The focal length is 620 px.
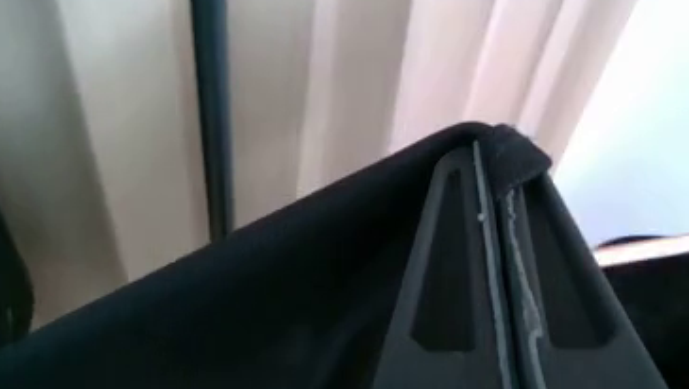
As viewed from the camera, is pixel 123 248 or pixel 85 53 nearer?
pixel 85 53

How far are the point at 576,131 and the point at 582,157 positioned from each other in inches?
3.83

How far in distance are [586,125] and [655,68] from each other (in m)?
0.20

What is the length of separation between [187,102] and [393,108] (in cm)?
30.0

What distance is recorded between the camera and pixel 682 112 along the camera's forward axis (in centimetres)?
123.6

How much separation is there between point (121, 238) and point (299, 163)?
0.799 feet

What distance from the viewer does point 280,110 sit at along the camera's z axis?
798 mm

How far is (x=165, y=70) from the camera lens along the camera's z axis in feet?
2.23

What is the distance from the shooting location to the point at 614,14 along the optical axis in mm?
990

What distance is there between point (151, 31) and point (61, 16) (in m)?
0.09

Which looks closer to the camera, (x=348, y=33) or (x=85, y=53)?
(x=85, y=53)

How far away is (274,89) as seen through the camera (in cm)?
77.3

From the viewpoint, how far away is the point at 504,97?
0.99m

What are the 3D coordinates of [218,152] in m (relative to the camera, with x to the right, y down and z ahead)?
(-0.082, -0.028, 0.424)

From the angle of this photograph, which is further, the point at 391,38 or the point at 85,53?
the point at 391,38

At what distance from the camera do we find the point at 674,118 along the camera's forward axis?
1259 mm

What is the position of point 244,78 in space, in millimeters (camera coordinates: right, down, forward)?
(-115, -137, 744)

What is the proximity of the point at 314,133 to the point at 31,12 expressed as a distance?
1.227 ft

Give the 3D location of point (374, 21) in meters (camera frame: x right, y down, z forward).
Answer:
(0.040, -0.220, 0.775)

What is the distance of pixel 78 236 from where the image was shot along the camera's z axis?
73.4cm

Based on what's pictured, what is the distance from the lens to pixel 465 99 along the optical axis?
0.94 metres
